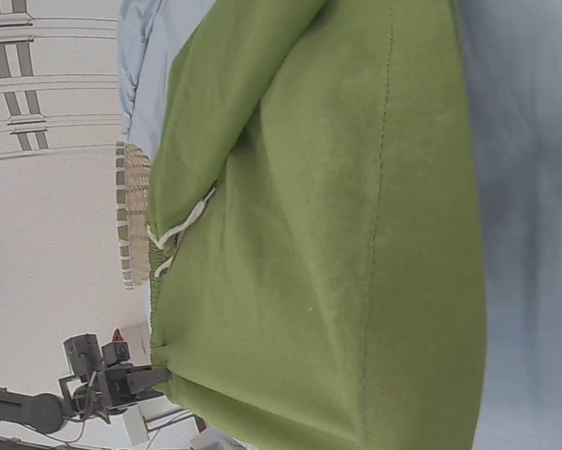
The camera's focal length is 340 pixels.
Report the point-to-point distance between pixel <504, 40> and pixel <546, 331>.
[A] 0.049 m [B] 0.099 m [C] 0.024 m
B
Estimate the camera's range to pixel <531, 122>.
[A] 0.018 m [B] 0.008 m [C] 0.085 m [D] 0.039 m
C
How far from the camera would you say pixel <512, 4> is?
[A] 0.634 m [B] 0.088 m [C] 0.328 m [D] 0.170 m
B
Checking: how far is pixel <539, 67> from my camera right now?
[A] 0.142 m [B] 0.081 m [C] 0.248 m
B
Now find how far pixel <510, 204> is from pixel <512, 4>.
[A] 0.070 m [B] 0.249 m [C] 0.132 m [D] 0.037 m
A
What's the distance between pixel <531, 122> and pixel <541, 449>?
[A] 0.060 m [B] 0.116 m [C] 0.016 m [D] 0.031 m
B
